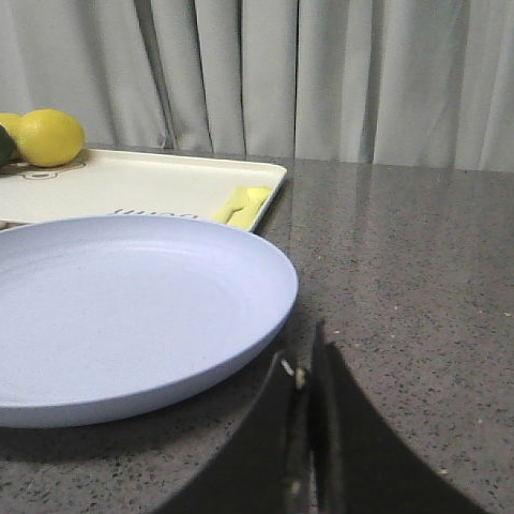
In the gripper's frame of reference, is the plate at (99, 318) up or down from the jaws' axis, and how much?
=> 85 mm down.
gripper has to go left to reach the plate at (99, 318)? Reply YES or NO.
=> YES.
